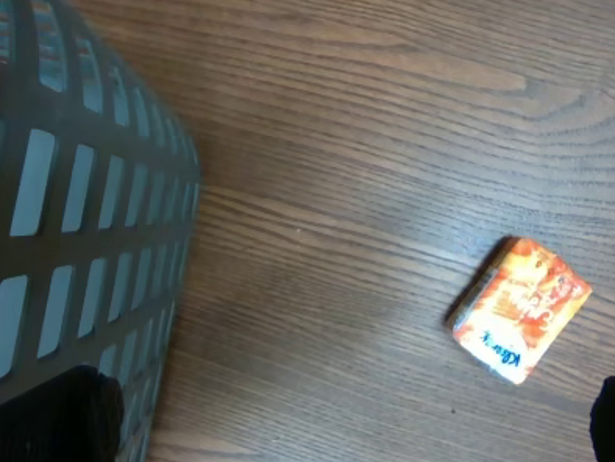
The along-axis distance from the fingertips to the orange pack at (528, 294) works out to 7 inches.
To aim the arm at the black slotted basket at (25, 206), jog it 3 inches left and 1 inch up.
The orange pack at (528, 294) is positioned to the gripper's right.
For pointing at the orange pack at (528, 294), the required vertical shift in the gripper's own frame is down.
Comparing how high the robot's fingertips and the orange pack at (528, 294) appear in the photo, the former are lower.
